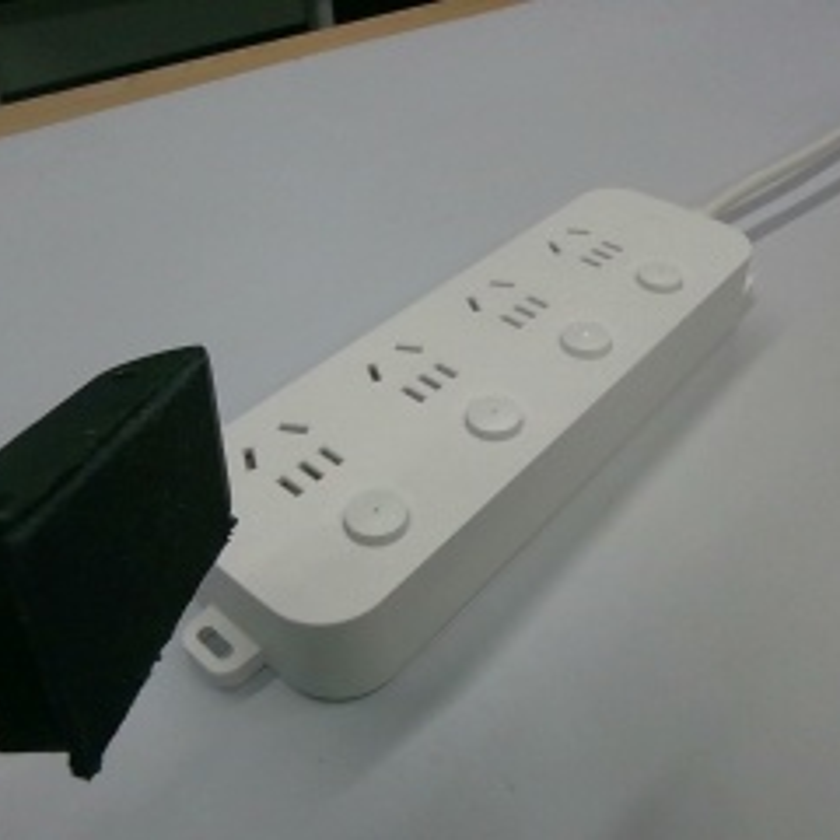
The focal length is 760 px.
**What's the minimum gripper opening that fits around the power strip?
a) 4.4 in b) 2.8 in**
b

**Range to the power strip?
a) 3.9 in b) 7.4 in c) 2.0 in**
b

